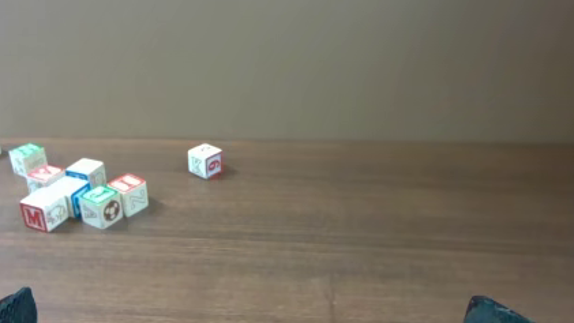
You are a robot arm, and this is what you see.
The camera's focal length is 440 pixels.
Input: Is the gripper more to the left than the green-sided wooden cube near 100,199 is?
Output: Nope
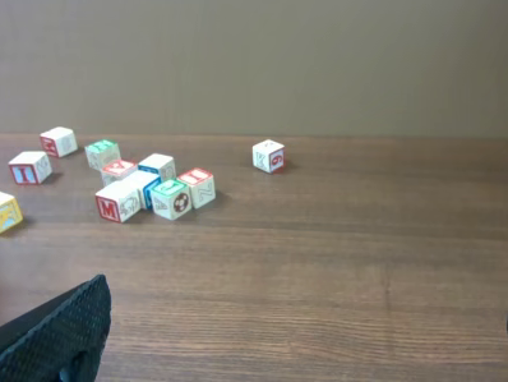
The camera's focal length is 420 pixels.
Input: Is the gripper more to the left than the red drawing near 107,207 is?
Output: Nope
